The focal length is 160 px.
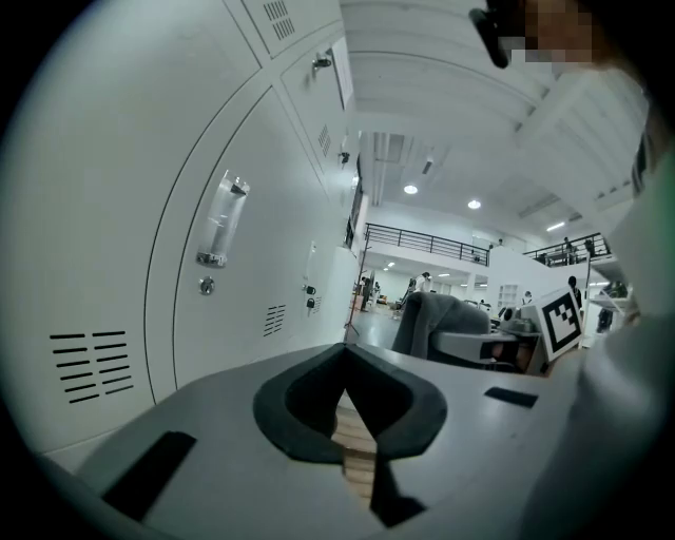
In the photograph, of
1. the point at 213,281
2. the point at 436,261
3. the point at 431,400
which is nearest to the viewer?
the point at 431,400

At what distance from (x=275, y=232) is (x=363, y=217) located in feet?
19.347

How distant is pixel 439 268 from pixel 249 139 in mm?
6484

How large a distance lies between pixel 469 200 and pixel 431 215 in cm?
160.2

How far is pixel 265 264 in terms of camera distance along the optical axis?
249 millimetres

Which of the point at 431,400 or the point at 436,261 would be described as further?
the point at 436,261

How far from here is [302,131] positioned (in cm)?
24.4

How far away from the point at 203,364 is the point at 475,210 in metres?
7.822

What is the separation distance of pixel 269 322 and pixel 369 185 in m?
6.112

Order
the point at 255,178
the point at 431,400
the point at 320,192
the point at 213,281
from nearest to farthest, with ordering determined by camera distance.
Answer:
the point at 431,400 < the point at 213,281 < the point at 255,178 < the point at 320,192

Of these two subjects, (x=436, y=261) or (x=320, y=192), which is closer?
(x=320, y=192)

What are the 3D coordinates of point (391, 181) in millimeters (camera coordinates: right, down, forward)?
(1900, -3165, 5256)

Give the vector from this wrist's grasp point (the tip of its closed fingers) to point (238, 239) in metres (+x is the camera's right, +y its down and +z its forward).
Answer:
(-0.139, -0.090, 0.075)

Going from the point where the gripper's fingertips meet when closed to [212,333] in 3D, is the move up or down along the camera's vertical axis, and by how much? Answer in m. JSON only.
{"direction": "down", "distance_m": 0.029}

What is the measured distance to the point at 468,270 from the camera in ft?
16.444

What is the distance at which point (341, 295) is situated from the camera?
2.856 ft

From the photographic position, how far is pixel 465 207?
5054 millimetres

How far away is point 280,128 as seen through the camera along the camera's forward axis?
7.46 inches

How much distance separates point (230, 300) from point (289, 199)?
199 millimetres

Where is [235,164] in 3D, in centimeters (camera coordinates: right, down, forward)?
(-12.0, -12.1, 14.5)

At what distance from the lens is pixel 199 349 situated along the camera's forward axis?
0.142 metres

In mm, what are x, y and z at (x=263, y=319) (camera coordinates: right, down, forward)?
(-141, 93, 269)

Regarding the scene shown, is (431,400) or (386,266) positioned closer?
(431,400)

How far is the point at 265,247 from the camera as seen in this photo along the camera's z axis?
0.241m

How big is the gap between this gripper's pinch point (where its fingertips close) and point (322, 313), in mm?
593

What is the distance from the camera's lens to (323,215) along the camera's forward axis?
1.514 ft

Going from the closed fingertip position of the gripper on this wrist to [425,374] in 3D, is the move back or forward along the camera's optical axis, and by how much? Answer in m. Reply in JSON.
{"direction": "back", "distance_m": 0.045}
